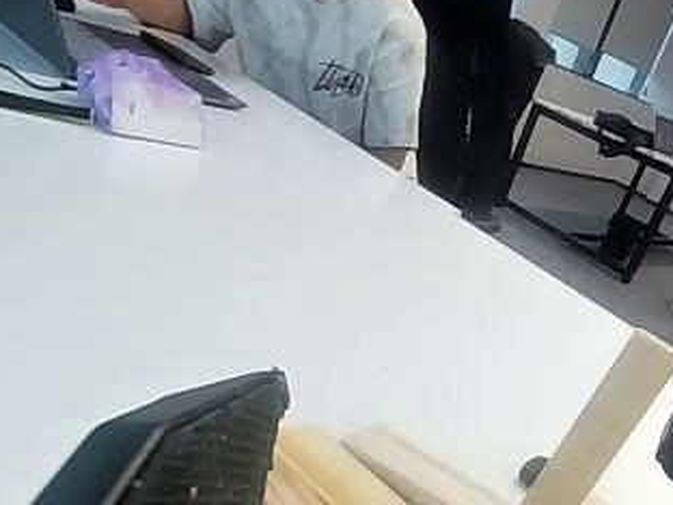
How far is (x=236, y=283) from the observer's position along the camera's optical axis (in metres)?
0.505

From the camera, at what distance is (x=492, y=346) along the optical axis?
53.5 cm

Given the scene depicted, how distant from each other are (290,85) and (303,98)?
0.034 m

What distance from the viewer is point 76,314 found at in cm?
41.4

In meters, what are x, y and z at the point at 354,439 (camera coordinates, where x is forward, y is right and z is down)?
(0.346, 0.009, 0.100)

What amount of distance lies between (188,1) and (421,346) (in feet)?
3.406

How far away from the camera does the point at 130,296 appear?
1.471 feet

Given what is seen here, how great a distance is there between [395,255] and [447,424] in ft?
0.912

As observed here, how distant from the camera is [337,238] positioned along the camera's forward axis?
0.659 metres

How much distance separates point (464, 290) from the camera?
63.4 centimetres

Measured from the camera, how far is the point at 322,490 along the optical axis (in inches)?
11.78

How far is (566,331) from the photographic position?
0.618 metres

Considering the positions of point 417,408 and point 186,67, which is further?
point 186,67

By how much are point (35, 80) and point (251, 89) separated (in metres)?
0.424

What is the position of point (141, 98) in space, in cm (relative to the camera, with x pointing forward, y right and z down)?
(73.1, -18.8, -14.9)

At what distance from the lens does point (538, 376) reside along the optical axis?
508 millimetres

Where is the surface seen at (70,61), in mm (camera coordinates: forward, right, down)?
(848, -291, -208)

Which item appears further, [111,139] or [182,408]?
[111,139]

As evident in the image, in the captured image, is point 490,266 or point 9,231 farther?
point 490,266

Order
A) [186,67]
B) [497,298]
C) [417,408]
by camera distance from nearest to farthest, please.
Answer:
[417,408]
[497,298]
[186,67]

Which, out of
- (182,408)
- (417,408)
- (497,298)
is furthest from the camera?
(497,298)

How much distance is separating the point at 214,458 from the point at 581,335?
0.603 m

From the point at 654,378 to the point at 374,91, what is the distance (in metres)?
0.963
